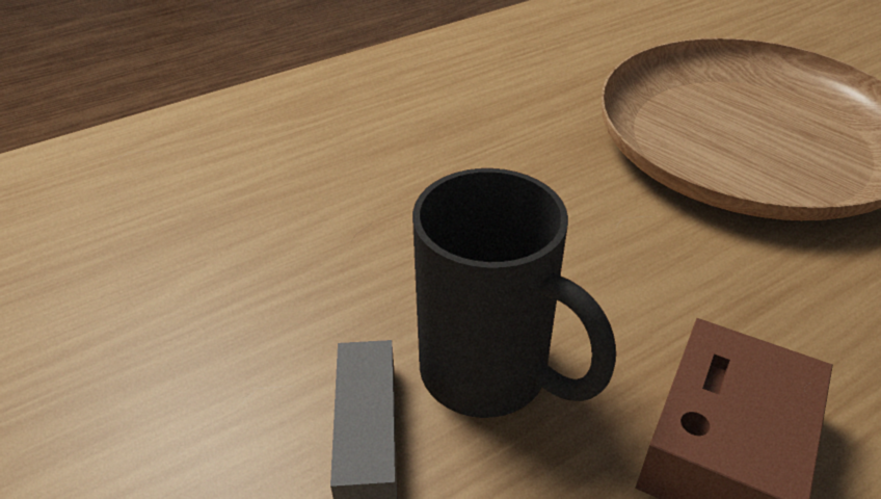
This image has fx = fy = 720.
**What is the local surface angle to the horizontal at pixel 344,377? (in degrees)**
0 degrees

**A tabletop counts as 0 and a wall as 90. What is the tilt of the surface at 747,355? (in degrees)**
0 degrees

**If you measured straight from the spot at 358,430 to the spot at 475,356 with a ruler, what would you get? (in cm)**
6 cm

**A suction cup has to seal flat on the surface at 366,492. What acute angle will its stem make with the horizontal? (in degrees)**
0 degrees

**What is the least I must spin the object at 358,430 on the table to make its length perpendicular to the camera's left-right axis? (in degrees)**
3 degrees

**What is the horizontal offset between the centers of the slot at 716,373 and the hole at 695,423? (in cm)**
3 cm

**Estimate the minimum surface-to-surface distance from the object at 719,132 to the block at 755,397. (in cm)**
11 cm

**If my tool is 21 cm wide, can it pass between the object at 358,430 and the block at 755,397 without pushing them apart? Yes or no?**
no

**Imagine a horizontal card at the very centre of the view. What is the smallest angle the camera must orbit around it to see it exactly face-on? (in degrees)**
48 degrees

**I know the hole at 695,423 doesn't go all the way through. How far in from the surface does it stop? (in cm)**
1 cm

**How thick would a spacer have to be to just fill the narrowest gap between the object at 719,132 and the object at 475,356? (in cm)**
14 cm

